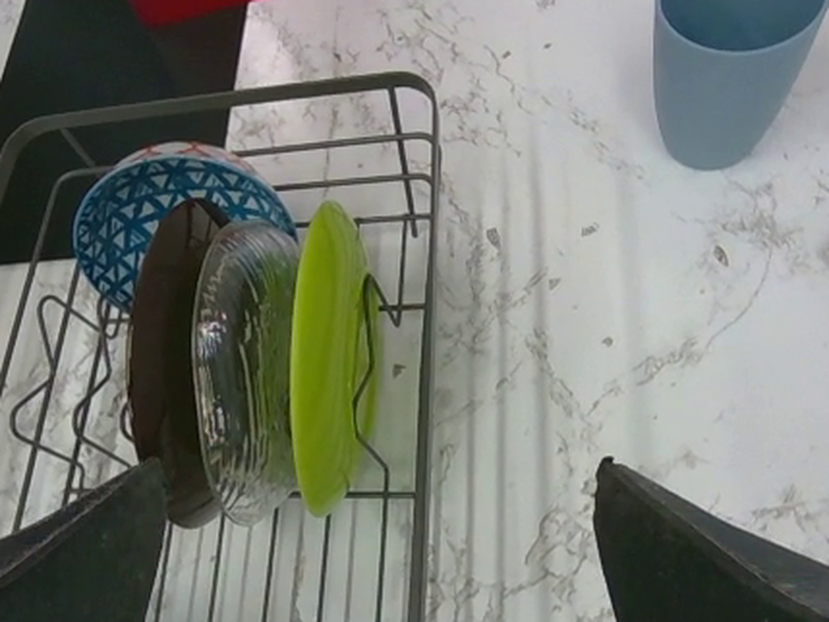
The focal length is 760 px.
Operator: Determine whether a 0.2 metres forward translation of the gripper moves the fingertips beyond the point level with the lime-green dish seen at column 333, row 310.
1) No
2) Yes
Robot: 2
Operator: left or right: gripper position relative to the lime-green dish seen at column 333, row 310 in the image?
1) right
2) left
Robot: 1
